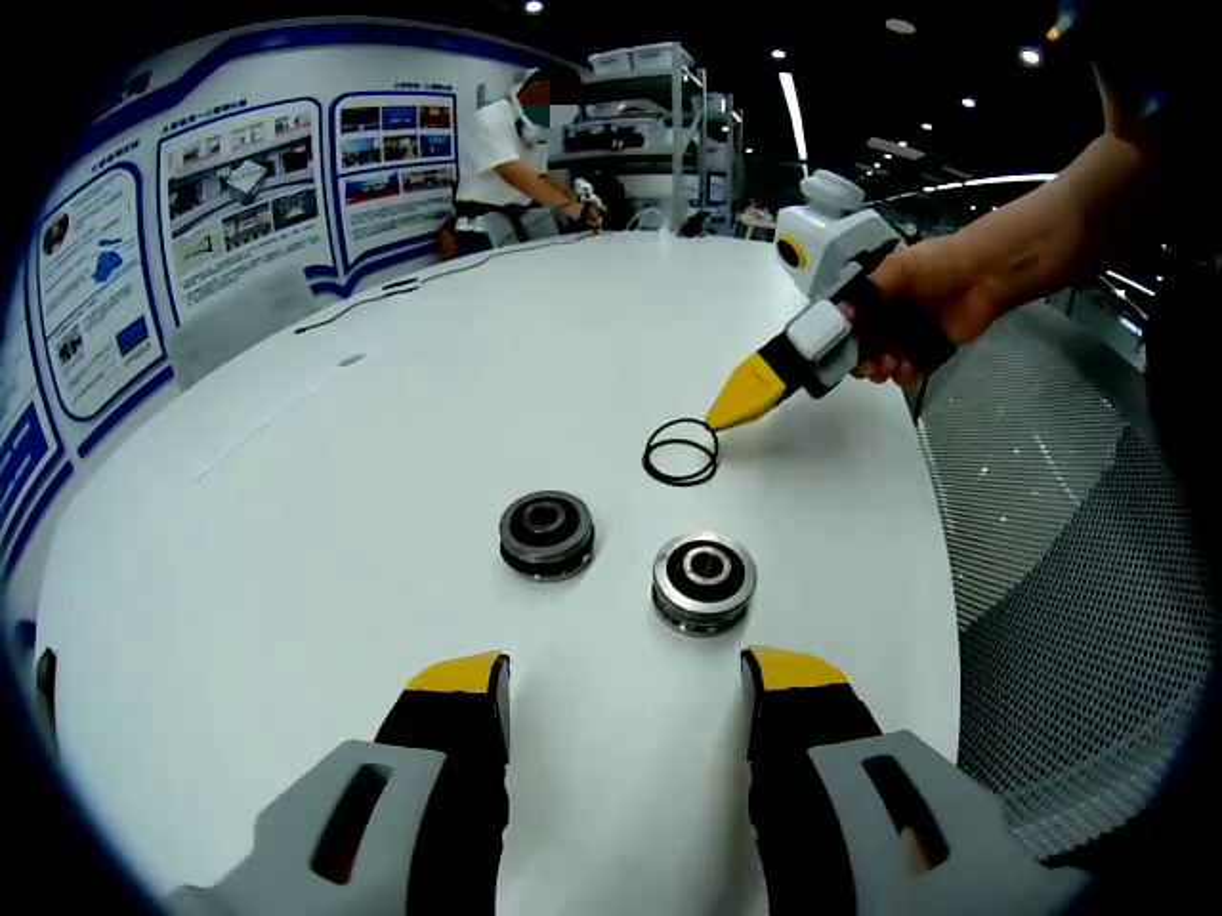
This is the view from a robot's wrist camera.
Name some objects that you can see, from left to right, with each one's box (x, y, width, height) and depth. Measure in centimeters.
dark metal bearing: [498, 490, 98, 90], 16.8 cm
white storage box: [563, 116, 111, 37], 183.8 cm
white storage box: [619, 174, 82, 42], 230.9 cm
dark metal bearing: [653, 532, 103, 103], 14.5 cm
white storage box: [705, 141, 28, 31], 266.9 cm

